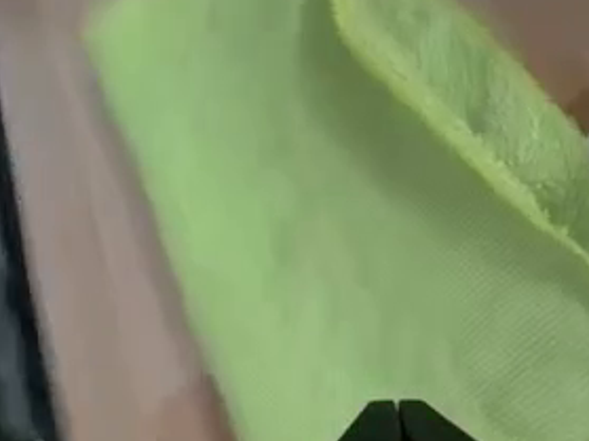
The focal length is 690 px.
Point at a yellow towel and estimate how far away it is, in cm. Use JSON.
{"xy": [421, 258], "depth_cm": 22.2}
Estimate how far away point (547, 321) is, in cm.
19.3
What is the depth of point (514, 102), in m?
0.216
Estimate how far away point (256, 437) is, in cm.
24.3
